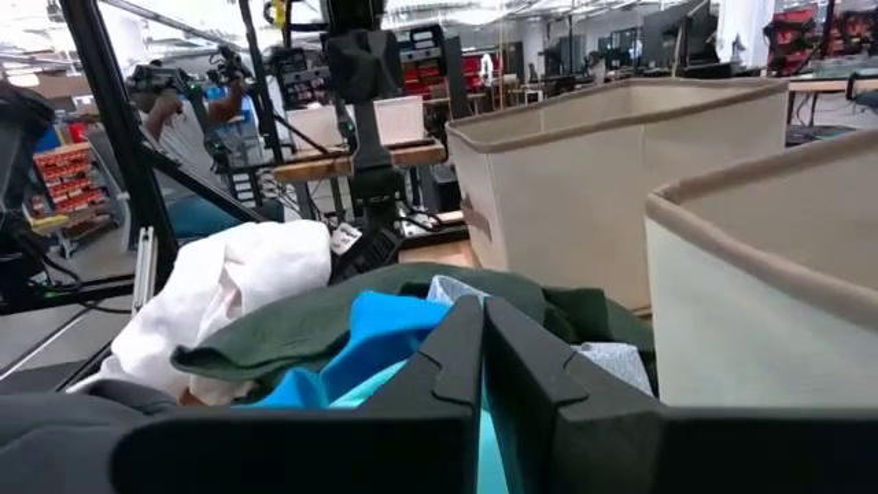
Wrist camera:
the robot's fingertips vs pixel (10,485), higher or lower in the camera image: Higher
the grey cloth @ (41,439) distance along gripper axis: 0.006 m
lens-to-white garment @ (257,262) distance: 0.454 m
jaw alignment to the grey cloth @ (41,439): Left by 0.128 m; down by 0.044 m
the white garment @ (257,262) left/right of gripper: Left
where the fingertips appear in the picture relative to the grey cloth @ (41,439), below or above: Above
